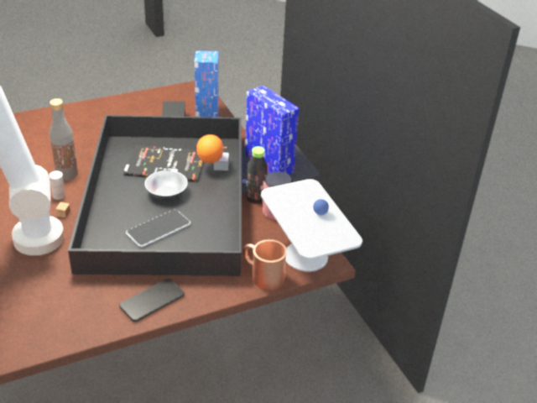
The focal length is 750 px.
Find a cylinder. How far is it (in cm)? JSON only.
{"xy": [57, 185], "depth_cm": 196.2}
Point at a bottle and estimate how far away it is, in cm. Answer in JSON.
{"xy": [62, 143], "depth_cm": 198.8}
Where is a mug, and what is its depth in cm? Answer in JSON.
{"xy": [265, 269], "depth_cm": 171.9}
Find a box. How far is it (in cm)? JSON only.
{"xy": [272, 128], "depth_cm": 203.5}
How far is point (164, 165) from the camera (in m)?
2.113
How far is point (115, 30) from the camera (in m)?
4.212
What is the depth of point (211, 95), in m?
2.252
